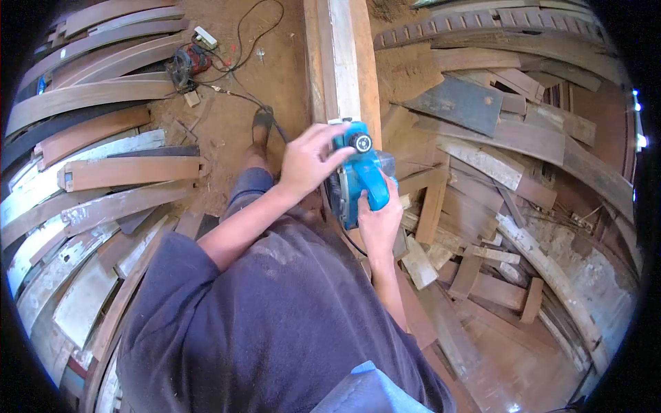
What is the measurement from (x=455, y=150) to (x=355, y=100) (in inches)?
42.27

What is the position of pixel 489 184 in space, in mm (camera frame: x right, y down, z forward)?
(1066, -98, 1084)

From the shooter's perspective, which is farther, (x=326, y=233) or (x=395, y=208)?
(x=326, y=233)

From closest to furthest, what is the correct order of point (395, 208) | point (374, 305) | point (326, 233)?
point (374, 305) < point (395, 208) < point (326, 233)

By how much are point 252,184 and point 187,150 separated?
29.96 inches

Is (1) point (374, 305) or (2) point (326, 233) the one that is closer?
(1) point (374, 305)

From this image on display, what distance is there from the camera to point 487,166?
3.400 ft

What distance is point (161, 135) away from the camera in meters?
0.990

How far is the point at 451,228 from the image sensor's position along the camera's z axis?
4.222 ft

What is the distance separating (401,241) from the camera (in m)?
1.377

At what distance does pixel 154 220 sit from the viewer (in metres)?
1.088

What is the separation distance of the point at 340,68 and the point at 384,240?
36.6 cm

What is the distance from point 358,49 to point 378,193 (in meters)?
0.444

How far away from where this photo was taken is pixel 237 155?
3.856 ft

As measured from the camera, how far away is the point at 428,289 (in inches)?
48.64

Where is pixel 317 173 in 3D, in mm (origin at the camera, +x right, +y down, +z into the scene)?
(-14, -45, 359)

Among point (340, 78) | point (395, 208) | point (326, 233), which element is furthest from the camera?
point (326, 233)

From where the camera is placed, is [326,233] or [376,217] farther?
[326,233]

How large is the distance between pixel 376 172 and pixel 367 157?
48mm

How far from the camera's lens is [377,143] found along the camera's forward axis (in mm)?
623

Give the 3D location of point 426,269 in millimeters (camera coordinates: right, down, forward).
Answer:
(683, 473, 1278)

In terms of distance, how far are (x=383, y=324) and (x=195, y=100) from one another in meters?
1.321

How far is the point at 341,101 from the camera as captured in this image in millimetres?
431
